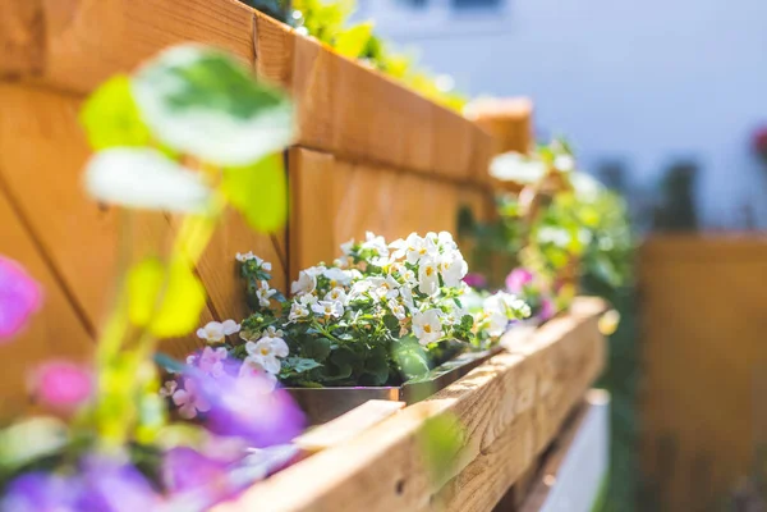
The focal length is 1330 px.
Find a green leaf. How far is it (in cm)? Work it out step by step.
Pixel: (212, 106)
Endpoints: (136, 76), (292, 138)
Apparent size = √((292 − 136)² + (138 − 76)²) = 168 px
Physical size ≈ 5.2 cm
Depth = focal length × physical size / apparent size = 1330 × 5.2 / 168 = 41.2 cm
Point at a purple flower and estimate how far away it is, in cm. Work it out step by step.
Pixel: (251, 410)
Endpoints: (193, 378), (302, 429)
Apparent size = √((302 − 193)² + (429 − 378)²) = 120 px
Physical size ≈ 4.8 cm
Depth = focal length × physical size / apparent size = 1330 × 4.8 / 120 = 53.2 cm
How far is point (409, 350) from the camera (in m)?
0.635
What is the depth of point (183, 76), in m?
0.413
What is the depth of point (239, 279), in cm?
65.4
